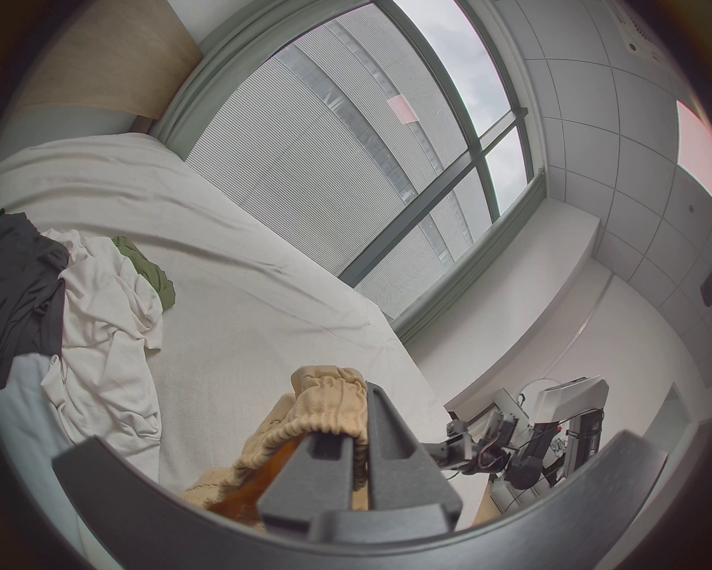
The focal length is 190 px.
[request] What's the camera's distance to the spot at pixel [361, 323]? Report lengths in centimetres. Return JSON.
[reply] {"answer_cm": 99.1}
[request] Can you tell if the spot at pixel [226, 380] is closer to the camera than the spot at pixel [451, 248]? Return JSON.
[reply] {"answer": true}
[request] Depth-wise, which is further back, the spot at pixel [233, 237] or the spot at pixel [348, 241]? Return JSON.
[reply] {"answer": "spot at pixel [348, 241]"}
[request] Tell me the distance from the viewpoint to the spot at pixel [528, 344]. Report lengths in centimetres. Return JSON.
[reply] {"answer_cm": 179.2}
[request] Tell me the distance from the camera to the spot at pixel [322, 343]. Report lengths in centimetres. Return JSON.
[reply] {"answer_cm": 56.6}
